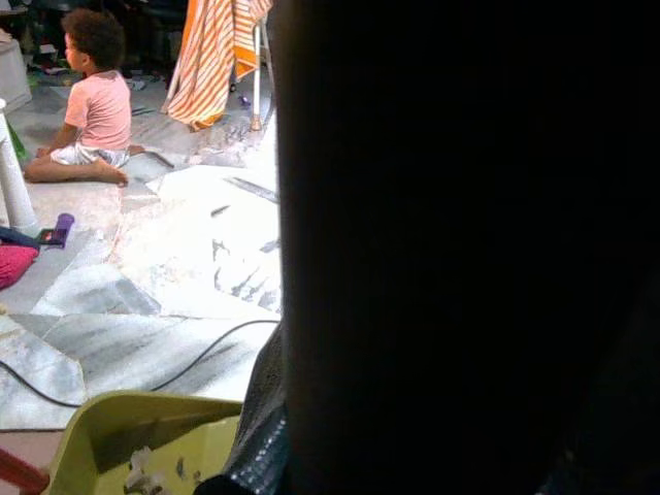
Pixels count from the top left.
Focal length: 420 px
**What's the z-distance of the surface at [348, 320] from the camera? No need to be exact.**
~6 centimeters.

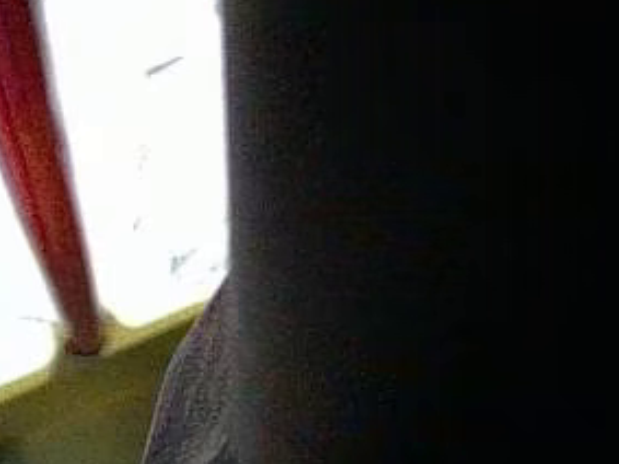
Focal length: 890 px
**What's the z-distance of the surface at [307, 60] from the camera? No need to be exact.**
~6 centimeters.

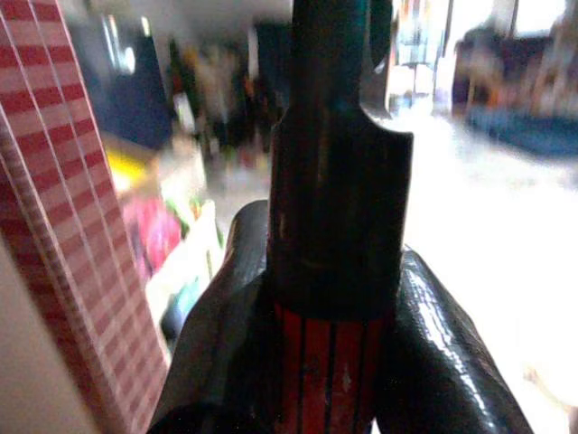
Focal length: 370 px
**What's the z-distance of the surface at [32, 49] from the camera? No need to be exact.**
~45 centimeters.

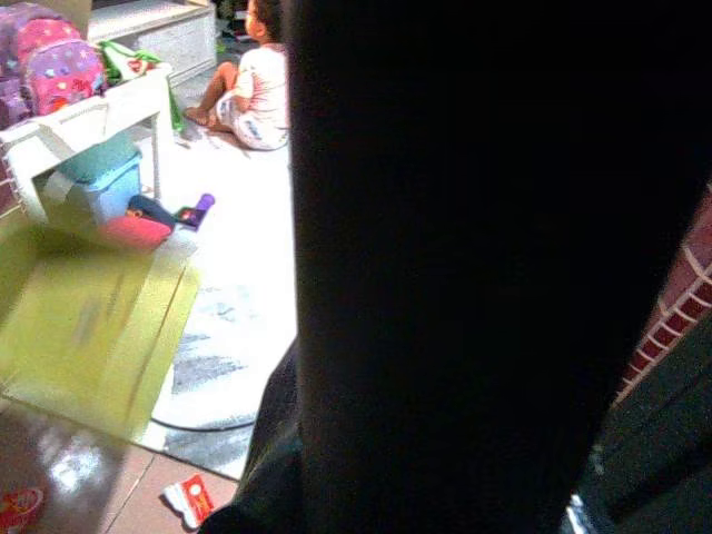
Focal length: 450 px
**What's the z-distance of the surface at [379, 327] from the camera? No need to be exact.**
~6 centimeters.

